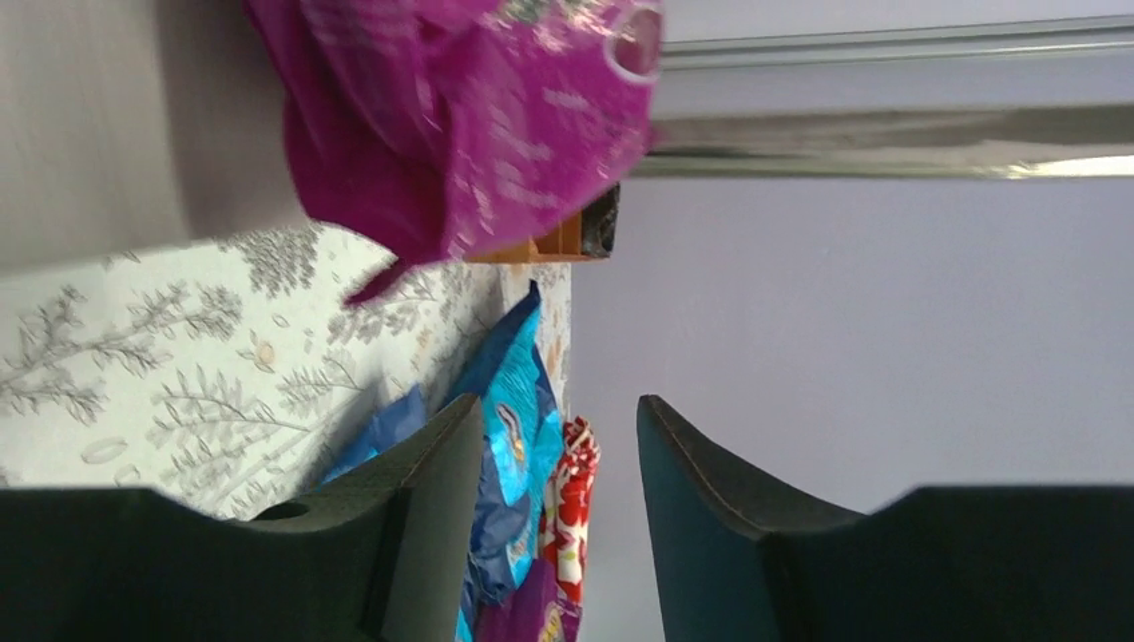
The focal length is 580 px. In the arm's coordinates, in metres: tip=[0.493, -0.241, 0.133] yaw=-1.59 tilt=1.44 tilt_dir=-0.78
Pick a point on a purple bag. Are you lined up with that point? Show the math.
Purple bag: at (536, 615)
Where the gripper would land if lowered straight down: (173, 383)
Error right in the image ≈ 0.260 m
Error up in the image ≈ -0.219 m
Image right, in the arm's axes = (cos(yaw), sin(yaw)) = (cos(-1.59), sin(-1.59)) = (-0.019, -1.000)
Image up, in the arm's axes = (-sin(yaw), cos(yaw)) = (1.000, -0.019)
Move = error right × image right + error up × image up = 0.260 × (-0.019, -1.000) + (-0.219) × (1.000, -0.019) = (-0.224, -0.256) m
Goal = tip + move = (0.493, -0.241) + (-0.224, -0.256) = (0.269, -0.497) m
Distance to move = √((-0.224)² + (-0.256)²) = 0.340 m
Lined up (within 0.02 m)? 0.340 ≥ 0.02, so no
